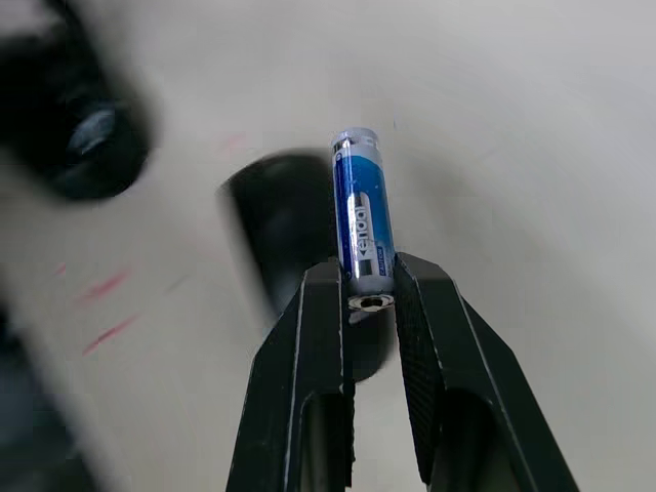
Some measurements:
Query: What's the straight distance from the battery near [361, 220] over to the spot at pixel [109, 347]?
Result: 13.8 cm
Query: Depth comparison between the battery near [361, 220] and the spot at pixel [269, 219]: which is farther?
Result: the spot at pixel [269, 219]
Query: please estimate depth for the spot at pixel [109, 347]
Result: 17.5 cm
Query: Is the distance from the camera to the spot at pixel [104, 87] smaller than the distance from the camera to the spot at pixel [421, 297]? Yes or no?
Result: no
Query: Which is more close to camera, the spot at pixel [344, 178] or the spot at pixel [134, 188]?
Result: the spot at pixel [344, 178]
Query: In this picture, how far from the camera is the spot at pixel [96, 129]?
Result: 18.7 cm
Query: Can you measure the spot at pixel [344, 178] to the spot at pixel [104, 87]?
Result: 15.2 cm
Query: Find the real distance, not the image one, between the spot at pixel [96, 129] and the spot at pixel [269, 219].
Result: 9.6 cm
